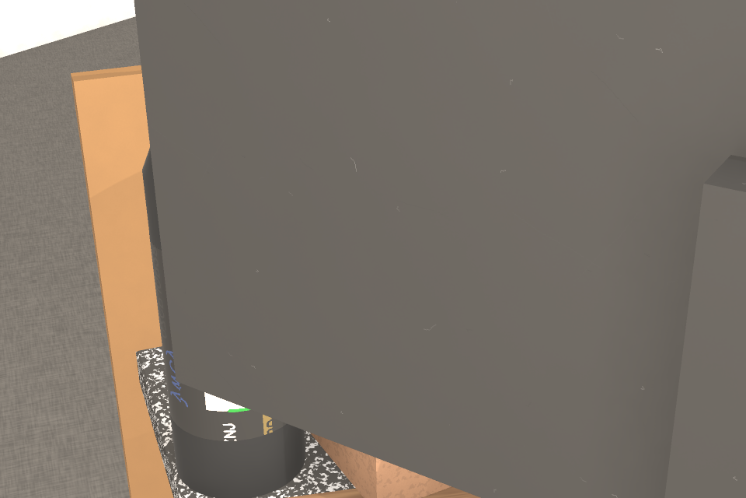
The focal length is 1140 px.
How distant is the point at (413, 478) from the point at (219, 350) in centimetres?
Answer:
17.0 centimeters.
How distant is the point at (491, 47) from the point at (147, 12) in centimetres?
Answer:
15.3 centimeters.
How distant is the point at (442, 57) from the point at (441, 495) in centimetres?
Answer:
32.4 centimeters.
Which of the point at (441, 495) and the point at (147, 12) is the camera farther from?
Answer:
The point at (441, 495).
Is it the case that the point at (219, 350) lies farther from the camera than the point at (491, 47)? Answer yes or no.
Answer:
Yes.
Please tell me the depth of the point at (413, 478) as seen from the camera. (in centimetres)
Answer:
62.6 centimeters.
